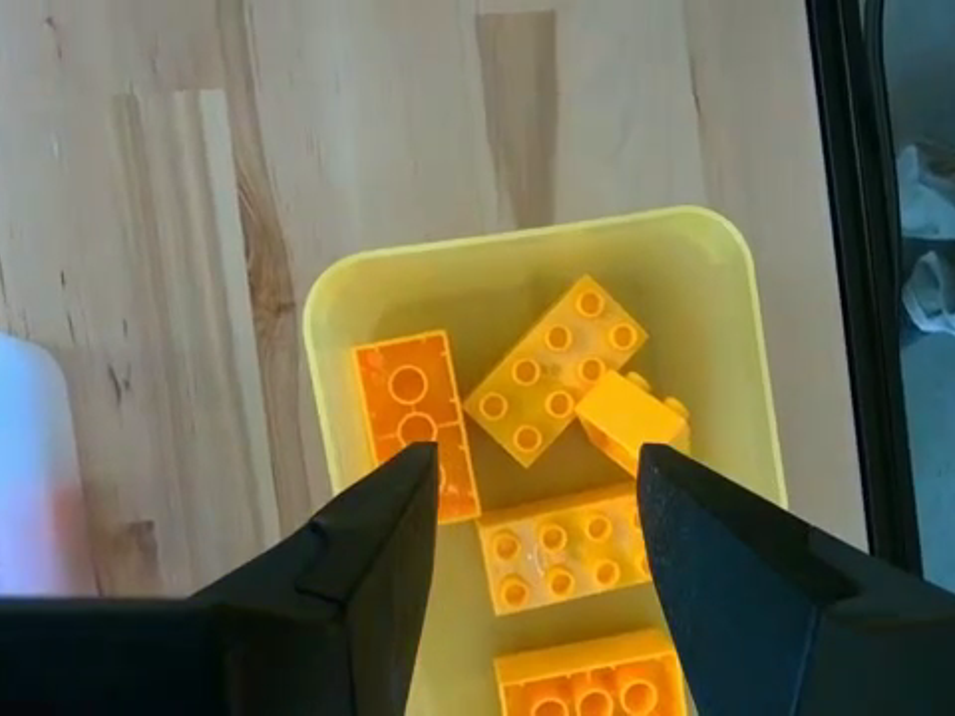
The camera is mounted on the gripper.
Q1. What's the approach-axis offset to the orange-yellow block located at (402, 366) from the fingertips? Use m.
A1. The orange-yellow block located at (402, 366) is 0.103 meters ahead.

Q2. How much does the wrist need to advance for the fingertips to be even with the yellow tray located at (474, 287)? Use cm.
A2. Looks like 14.5 centimeters.

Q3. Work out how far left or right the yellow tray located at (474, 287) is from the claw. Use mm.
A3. Just about 17 millimeters left.

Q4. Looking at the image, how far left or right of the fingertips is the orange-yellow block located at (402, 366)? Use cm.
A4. 3.9 centimeters left, more or less.

